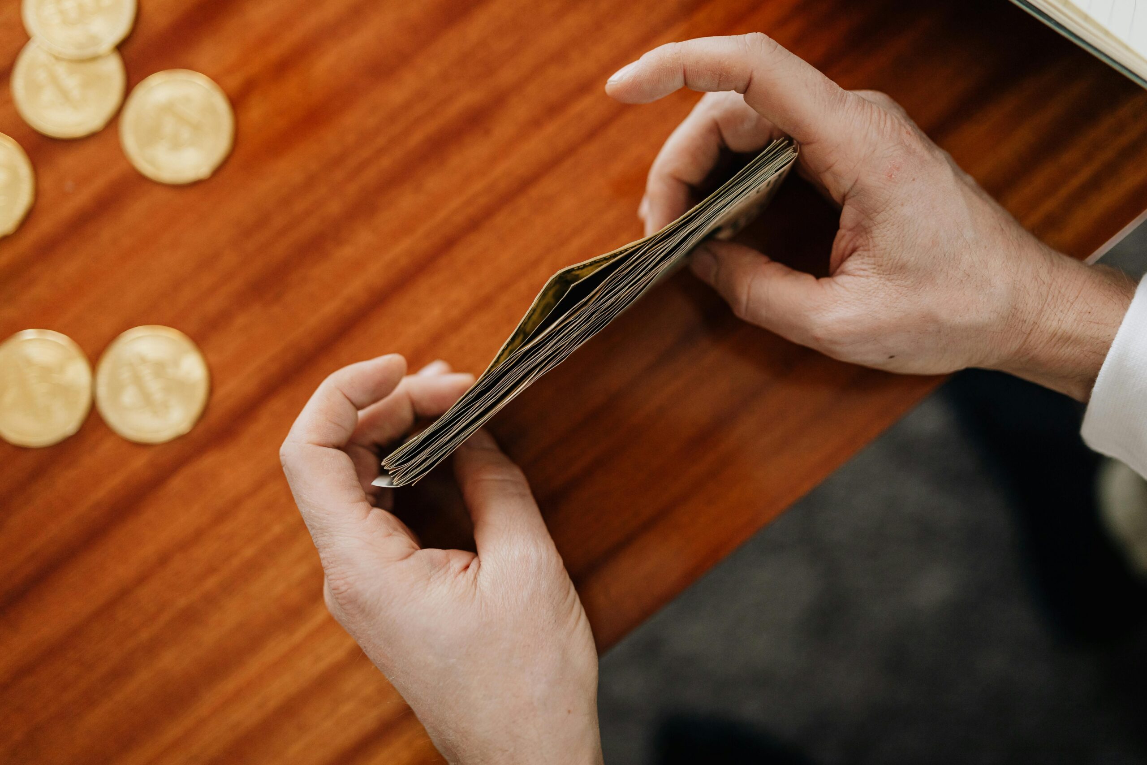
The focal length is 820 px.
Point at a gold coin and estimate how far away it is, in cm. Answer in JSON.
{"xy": [152, 384], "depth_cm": 27.6}
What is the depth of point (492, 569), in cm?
24.5
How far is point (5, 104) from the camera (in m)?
0.28
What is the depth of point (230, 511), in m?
0.28
